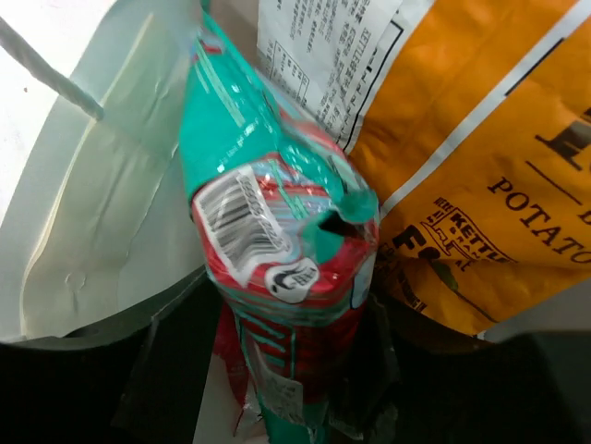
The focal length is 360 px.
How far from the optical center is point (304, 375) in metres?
0.099

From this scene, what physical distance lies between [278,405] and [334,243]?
0.063 metres

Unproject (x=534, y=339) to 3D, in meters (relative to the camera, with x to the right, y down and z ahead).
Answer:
(0.023, 0.011, 0.035)

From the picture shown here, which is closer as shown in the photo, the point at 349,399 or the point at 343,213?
the point at 343,213

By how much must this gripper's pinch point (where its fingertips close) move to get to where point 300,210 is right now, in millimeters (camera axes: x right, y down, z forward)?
(7, -20, -68)

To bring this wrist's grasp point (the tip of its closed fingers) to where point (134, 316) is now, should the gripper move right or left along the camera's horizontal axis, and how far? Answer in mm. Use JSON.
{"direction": "left", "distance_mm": 32}

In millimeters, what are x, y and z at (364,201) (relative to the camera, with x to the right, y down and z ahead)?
(16, -6, 83)

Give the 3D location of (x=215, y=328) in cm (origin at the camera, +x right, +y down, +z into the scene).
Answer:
(-3.1, 3.8, 13.7)

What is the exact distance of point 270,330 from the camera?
3.51 inches

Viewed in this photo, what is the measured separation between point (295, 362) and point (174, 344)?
0.032 metres

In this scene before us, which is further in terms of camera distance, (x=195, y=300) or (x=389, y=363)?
(x=195, y=300)

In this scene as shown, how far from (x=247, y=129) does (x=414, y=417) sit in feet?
0.233

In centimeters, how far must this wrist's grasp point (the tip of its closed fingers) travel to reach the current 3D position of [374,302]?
5.9

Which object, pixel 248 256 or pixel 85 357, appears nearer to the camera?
pixel 85 357

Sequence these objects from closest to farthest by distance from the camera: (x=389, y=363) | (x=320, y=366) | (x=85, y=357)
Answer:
(x=85, y=357), (x=389, y=363), (x=320, y=366)

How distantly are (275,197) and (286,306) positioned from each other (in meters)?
0.025

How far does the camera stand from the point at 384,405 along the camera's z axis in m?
0.079

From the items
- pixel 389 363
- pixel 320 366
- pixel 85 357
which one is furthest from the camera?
pixel 320 366

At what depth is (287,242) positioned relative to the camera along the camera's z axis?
79 mm

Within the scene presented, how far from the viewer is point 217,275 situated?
8.4 cm

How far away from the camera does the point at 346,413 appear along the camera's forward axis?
0.384 ft

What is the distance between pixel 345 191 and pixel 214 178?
0.032 m

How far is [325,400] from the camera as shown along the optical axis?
11.1 centimetres

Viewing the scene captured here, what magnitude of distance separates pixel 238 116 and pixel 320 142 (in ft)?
0.071

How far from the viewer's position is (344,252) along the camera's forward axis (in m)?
0.078

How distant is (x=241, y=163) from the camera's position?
0.087 m

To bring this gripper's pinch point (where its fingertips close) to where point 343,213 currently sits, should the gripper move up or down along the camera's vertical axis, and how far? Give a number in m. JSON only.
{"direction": "up", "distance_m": 0.020}
